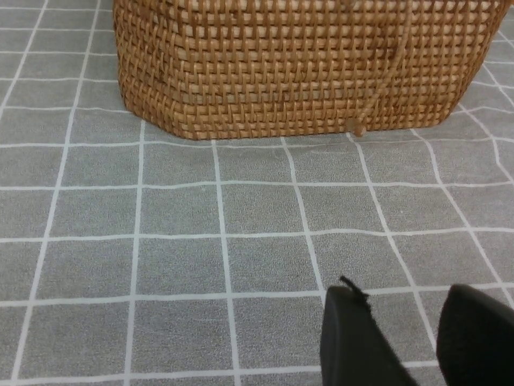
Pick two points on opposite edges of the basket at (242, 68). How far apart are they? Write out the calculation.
Real size ≈ 24.4 cm
Edge pixels: (118, 69), (477, 69)
Size in the image = 477 - 118 = 359 px
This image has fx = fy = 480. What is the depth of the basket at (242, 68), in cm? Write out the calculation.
Depth = focal length · real size / size in the image = 480 · 24.4 / 359 = 32.6 cm
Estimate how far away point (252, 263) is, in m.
0.26
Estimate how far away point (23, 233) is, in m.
0.27
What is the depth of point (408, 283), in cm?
25.4
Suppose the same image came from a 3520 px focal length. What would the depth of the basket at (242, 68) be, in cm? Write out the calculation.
Depth = focal length · real size / size in the image = 3520 · 24.4 / 359 = 239.2 cm
